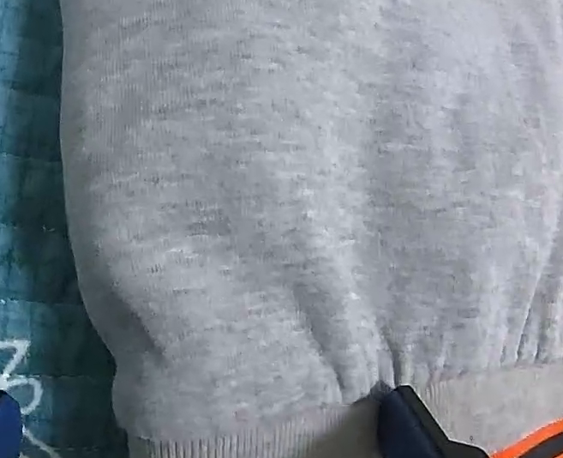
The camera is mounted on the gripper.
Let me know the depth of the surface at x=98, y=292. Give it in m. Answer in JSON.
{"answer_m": 0.101}
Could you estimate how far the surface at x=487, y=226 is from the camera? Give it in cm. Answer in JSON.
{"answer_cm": 14.5}
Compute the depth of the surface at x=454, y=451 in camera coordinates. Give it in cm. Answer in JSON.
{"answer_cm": 9.1}
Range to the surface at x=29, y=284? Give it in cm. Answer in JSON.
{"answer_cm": 12.2}
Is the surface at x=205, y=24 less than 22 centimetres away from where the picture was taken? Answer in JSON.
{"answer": true}
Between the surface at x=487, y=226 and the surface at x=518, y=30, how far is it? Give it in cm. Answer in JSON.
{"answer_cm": 8.6}
